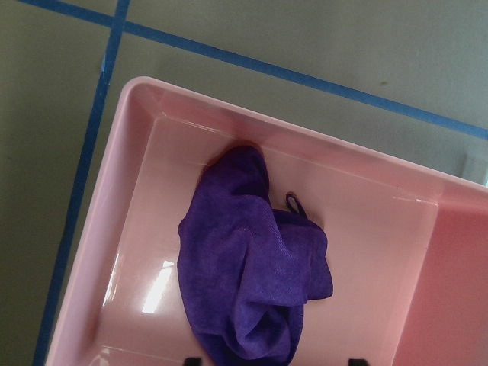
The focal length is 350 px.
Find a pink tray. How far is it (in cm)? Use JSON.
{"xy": [138, 221], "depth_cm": 32.6}
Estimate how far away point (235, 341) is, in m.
0.30
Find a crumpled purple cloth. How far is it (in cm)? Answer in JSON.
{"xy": [252, 281], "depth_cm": 27.2}
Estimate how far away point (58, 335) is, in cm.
22.2
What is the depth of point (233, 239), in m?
0.30
